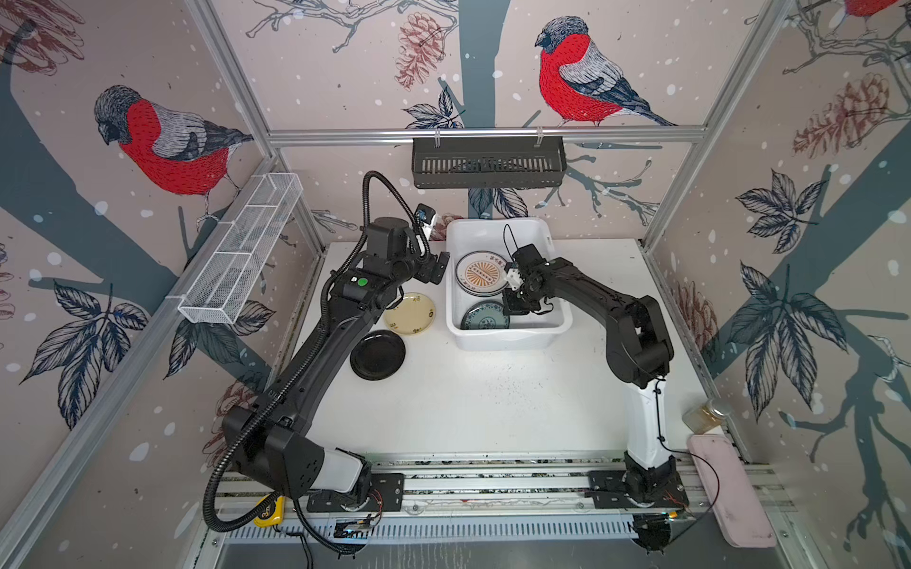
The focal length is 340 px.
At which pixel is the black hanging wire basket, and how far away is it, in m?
(458, 162), 1.080 m
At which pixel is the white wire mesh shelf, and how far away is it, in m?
(213, 297), 0.706 m
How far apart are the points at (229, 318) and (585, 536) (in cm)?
83.1
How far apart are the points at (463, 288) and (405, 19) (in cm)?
69.6
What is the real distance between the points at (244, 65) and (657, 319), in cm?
105.5
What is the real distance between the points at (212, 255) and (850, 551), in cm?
133.8
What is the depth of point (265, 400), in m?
0.419
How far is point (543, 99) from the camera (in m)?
0.907
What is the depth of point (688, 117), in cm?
92.5
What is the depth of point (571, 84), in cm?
88.0
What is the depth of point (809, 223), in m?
0.655
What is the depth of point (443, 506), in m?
0.737
